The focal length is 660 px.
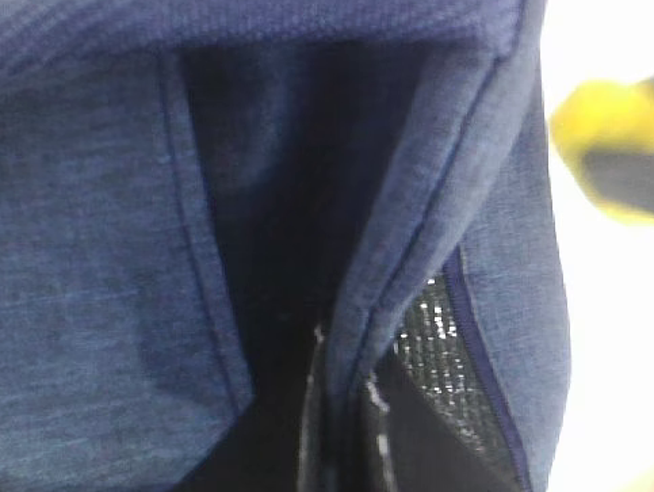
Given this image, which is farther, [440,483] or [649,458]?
[649,458]

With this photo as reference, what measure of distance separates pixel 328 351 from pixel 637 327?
1.053ft

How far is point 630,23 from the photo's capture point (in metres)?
0.332

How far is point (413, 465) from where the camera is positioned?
77 millimetres

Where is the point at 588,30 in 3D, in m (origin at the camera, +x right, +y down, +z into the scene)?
(0.128, -0.106, 0.323)

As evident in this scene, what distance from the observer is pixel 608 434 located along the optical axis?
382mm

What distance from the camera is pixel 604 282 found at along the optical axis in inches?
14.21

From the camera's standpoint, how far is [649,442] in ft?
1.295

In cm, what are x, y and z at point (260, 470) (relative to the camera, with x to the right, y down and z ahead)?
(-0.7, 2.4, 7.5)

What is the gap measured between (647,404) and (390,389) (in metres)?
0.349

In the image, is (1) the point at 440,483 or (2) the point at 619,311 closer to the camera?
(1) the point at 440,483

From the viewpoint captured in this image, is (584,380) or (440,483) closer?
(440,483)

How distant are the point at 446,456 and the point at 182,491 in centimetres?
3.0

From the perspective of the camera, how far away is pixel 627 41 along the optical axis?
0.332 m

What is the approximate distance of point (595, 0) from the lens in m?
0.322

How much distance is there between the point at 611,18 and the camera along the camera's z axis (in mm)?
327

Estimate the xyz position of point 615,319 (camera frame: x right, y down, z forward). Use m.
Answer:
(0.157, 0.039, 0.369)

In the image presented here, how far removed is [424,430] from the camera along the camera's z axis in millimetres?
85

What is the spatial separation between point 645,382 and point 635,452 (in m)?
0.041

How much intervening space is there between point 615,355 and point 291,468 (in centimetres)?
34.1

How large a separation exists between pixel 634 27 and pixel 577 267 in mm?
125
